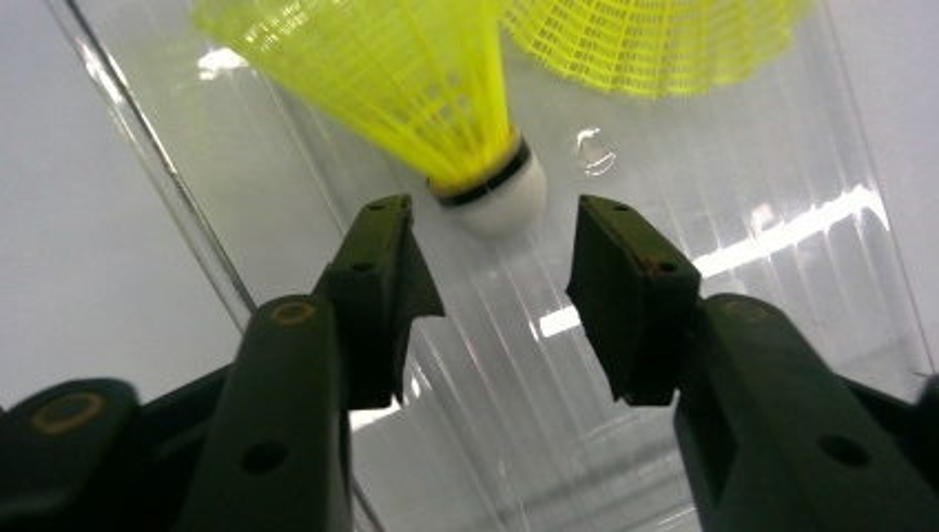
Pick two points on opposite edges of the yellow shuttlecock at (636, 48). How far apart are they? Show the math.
True size: about 7.5 cm
Opposite edges: (523, 48), (785, 48)
Apparent size = 785 - 523 = 262 px
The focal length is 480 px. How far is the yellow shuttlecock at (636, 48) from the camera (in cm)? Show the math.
Depth = focal length * true size / apparent size = 480 * 7.5 / 262 = 13.7 cm
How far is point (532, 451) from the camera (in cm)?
15.9
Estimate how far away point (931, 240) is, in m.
0.153
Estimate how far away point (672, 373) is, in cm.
8.1
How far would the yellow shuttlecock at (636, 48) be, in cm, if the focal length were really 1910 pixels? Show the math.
Depth = focal length * true size / apparent size = 1910 * 7.5 / 262 = 54.7 cm
